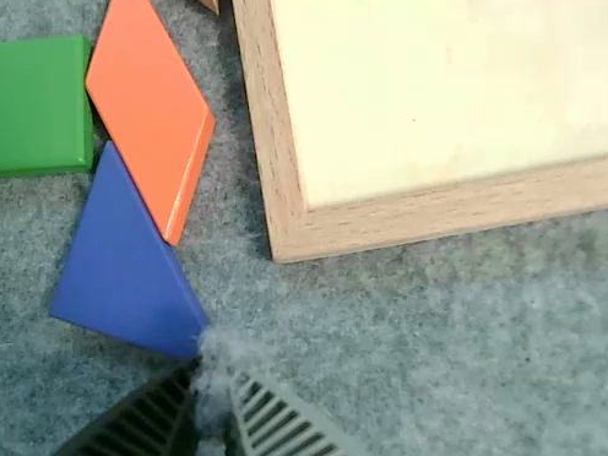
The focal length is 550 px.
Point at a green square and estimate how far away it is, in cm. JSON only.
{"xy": [25, 114], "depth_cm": 14.5}
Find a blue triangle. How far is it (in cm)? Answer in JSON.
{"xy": [123, 288], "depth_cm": 13.5}
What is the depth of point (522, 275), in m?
0.127
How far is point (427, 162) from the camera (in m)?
0.133
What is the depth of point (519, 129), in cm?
13.0
